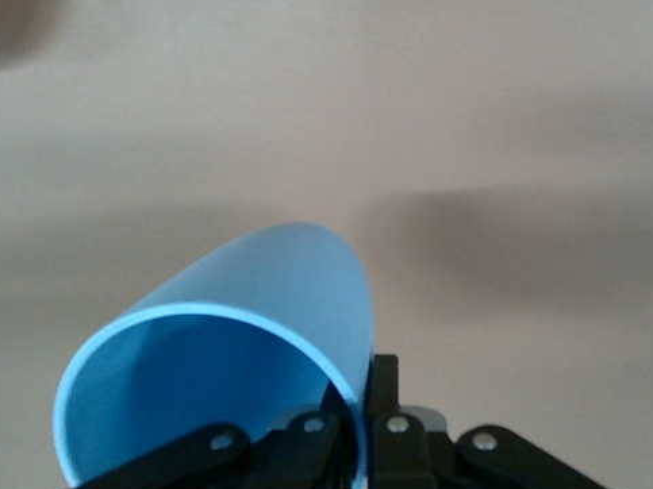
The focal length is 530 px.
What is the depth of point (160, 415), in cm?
17.3
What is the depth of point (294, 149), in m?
0.323
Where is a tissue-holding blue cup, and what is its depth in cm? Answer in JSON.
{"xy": [241, 342], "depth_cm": 22.0}
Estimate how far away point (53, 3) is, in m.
0.309
